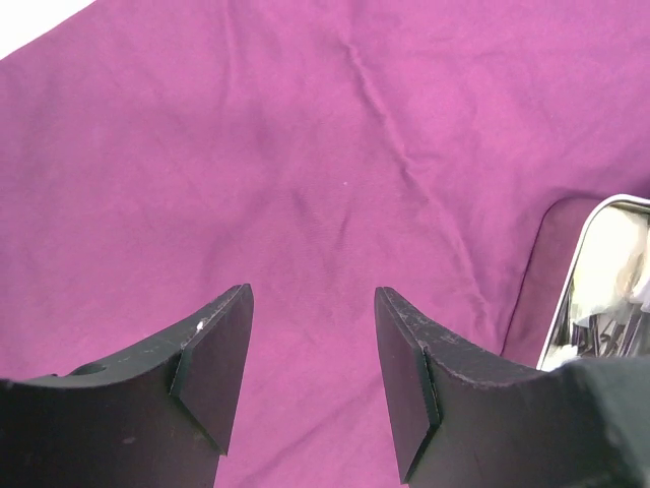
What is the lateral distance, with direction, from the gripper tips to the cloth at (319, 151)?
=> Right 0.1 cm
In the approach direction, what's the distance between the fingertips and the cloth at (319, 151)?
(1) 23.4 cm
(2) 12.3 cm
=> 2
